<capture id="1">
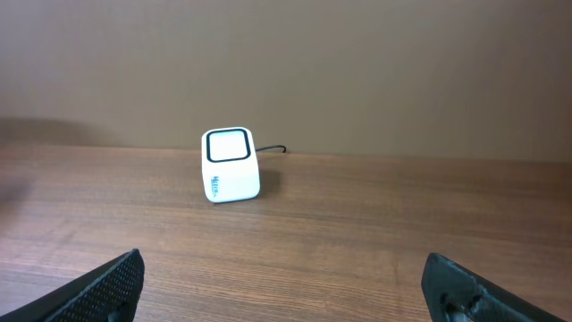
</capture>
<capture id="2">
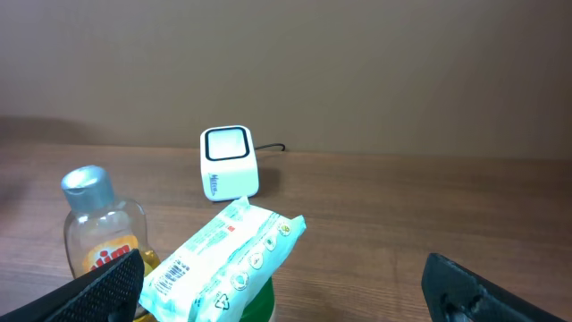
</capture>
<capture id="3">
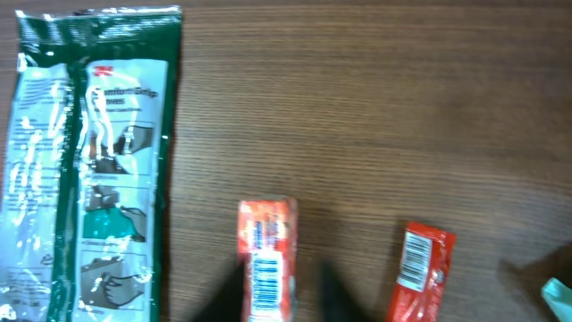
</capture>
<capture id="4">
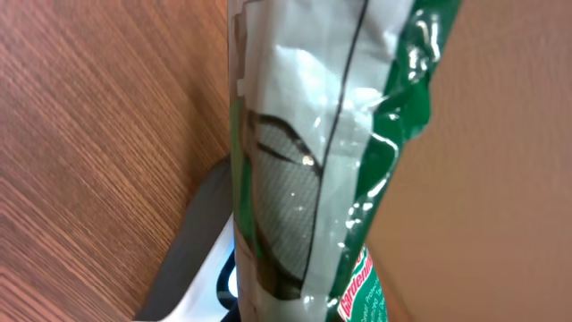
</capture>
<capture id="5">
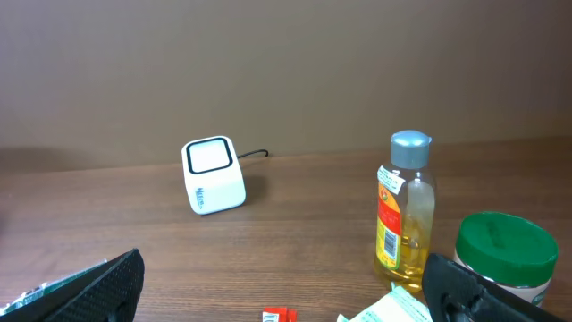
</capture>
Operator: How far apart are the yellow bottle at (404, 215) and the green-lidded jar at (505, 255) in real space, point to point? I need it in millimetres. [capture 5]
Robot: 79 millimetres
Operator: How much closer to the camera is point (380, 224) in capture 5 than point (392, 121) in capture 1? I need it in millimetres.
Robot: 279 millimetres
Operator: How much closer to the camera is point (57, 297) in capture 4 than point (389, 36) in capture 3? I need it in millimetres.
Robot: 59 millimetres
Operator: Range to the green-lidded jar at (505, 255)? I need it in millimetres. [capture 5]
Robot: 209 millimetres
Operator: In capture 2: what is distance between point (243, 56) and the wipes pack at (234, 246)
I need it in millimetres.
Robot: 441 millimetres
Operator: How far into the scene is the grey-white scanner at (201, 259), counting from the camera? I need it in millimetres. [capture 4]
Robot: 132 millimetres
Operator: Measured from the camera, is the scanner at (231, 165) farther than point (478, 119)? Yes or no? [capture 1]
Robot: No
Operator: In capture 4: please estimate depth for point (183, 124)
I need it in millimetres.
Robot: 205 millimetres
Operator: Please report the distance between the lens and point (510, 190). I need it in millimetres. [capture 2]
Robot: 457 millimetres
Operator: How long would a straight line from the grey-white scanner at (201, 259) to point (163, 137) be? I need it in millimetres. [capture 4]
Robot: 96 millimetres
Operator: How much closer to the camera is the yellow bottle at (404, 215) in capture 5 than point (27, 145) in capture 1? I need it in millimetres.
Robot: 481 millimetres
